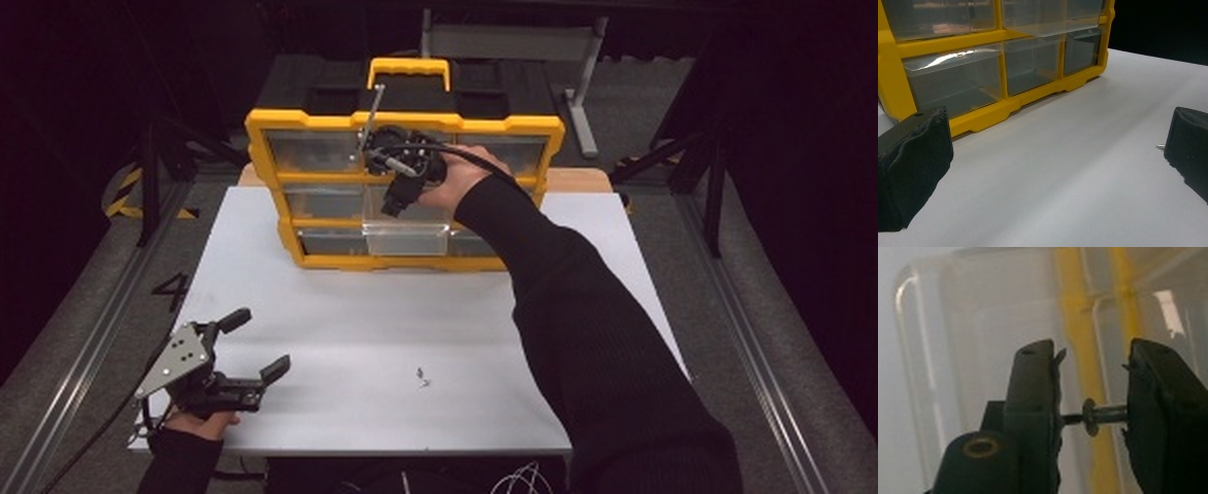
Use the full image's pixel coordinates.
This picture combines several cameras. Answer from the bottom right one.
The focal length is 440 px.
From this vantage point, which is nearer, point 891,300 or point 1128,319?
point 1128,319

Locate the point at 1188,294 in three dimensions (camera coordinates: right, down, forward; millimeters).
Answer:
(44, -23, 132)

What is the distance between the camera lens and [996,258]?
0.10 m

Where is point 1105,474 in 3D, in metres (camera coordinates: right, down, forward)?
(0.040, 0.067, 0.286)

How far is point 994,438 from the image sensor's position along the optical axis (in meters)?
0.07

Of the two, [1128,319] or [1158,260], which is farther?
[1128,319]

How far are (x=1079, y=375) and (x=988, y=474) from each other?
225mm

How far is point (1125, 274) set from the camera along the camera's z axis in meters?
0.17

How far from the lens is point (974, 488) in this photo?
6.3 cm

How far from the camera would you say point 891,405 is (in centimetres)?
28.7

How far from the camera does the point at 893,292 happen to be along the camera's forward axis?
0.28m

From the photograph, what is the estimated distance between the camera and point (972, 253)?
97 mm

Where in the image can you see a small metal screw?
[1095,413]

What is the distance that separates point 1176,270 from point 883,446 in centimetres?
22.4

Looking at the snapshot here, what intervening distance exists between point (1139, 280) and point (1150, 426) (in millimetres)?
92

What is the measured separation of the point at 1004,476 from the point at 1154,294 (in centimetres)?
11.1

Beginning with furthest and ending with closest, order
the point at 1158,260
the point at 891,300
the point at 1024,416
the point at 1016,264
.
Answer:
1. the point at 891,300
2. the point at 1158,260
3. the point at 1016,264
4. the point at 1024,416

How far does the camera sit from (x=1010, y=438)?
7.4 centimetres

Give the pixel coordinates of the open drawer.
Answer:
(960,308)
